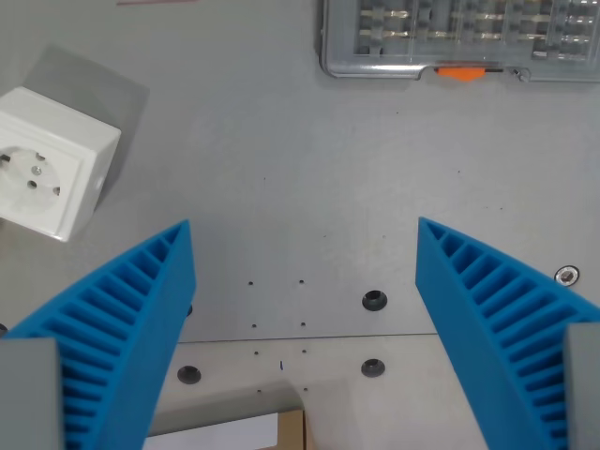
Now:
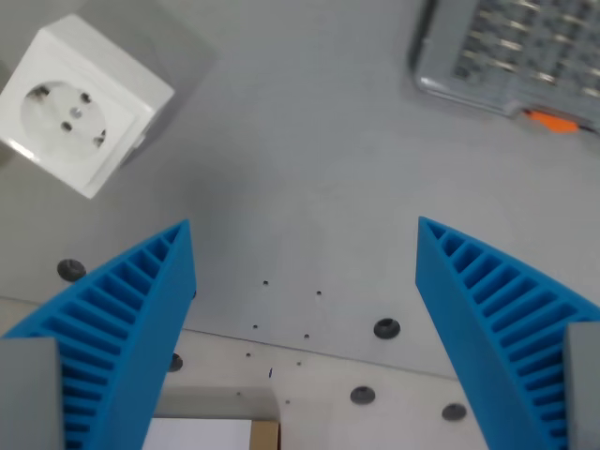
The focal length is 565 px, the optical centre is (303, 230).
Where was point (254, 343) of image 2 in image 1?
[258, 341]
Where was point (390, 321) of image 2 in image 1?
[377, 293]
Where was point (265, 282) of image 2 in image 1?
[250, 283]
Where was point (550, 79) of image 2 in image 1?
[445, 34]
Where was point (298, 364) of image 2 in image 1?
[304, 351]
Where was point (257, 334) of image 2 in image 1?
[257, 332]
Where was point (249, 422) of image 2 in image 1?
[276, 415]
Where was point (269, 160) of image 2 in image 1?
[221, 171]
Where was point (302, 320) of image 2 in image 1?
[294, 310]
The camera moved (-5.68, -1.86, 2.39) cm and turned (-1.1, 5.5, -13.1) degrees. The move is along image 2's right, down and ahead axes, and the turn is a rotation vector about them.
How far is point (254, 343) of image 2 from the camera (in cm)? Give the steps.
Match in image 1: (258, 341)
Lens distortion: small
Corrected for the turn = (258, 341) rotated by (1.1, -5.5, 13.1) degrees = (180, 312)
Disparity in x = 180 − 254 = -74 px
Pixels from centre = 180 − 303 = -123 px
Depth = (focal length × move right − pixels from centre × move ahead) / disparity = (565 × (-5.68) − (-123) × 2.39) / (-74) = (-3209.2 − (-293.97)) / (-74) = -2915.23 / (-74) = 39.4 cm
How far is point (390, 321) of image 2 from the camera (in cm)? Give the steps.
Match in image 1: (377, 293)
Lens distortion: small
Corrected for the turn = (377, 293) rotated by (1.1, -5.5, 13.1) degrees = (308, 291)
Disparity in x = 308 − 390 = -82 px
Pixels from centre = 308 − 303 = 5 px
Depth = (focal length × move right − pixels from centre × move ahead) / disparity = (565 × (-5.68) − 5 × 2.39) / (-82) = (-3209.2 − 11.95) / (-82) = -3221.15 / (-82) = 39.3 cm
